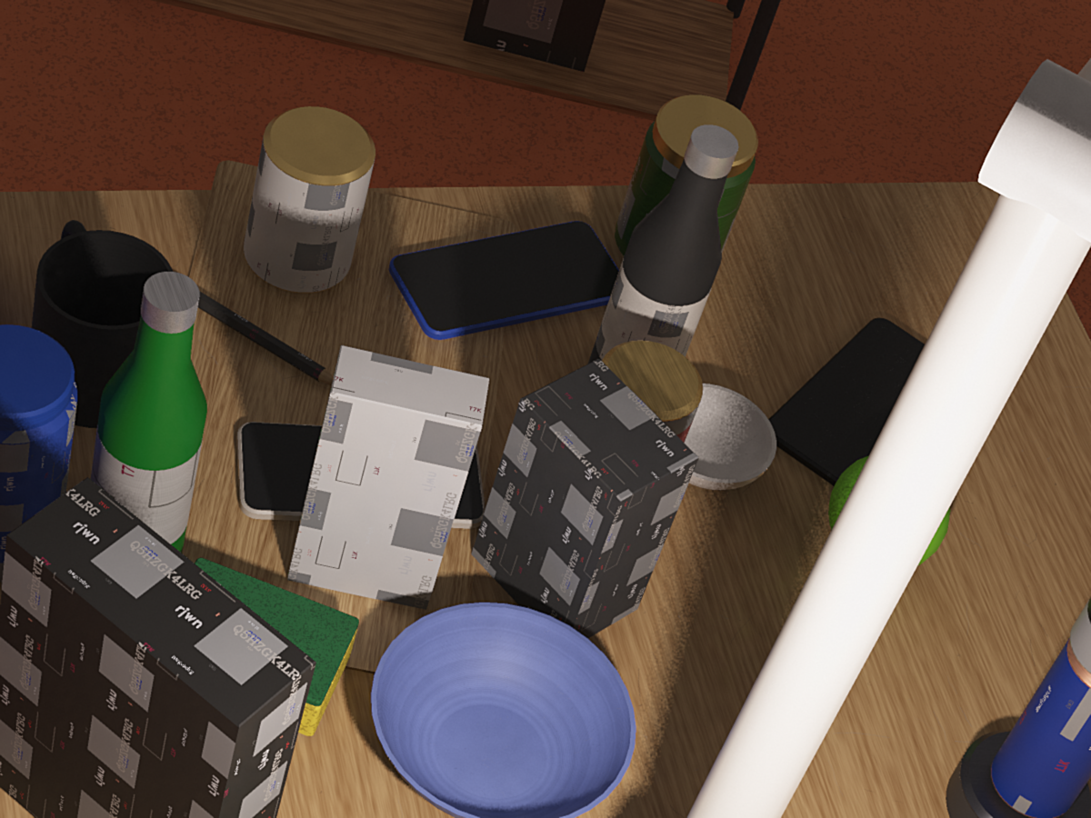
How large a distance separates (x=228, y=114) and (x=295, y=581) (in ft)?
5.030

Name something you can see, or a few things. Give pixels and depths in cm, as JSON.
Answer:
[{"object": "can", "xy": [308, 199], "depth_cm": 162.1}]

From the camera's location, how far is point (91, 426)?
157.6 centimetres

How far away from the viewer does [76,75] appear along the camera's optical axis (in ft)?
9.715

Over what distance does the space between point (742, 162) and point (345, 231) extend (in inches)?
10.84

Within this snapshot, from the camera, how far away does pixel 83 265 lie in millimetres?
1579

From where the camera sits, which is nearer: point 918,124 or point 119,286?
point 119,286

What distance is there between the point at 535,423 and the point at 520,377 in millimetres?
227

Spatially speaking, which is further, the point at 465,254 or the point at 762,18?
the point at 762,18

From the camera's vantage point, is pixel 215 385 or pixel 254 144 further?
pixel 254 144

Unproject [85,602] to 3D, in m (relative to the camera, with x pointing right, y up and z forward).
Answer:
(-0.225, -0.095, 1.224)

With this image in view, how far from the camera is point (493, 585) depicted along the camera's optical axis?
5.131ft

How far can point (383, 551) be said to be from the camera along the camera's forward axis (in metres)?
1.499

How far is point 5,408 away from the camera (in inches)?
54.11

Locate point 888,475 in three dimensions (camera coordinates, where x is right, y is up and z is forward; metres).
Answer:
(0.151, -0.029, 1.099)

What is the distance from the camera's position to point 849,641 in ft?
3.801

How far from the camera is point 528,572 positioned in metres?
1.531

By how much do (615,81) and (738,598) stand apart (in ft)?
5.394
